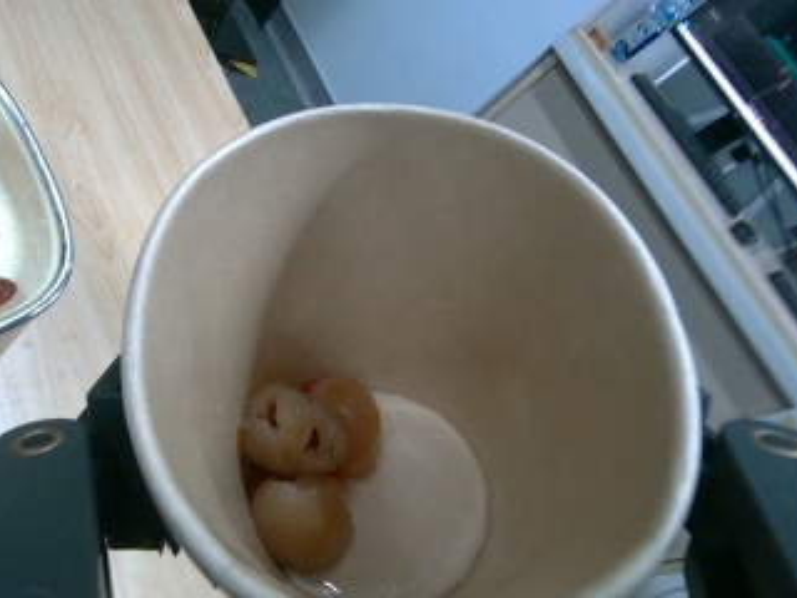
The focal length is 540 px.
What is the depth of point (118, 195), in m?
0.388
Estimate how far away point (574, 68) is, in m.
1.256
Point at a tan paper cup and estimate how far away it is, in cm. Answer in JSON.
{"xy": [382, 245], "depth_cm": 12.1}
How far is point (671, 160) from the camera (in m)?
1.207
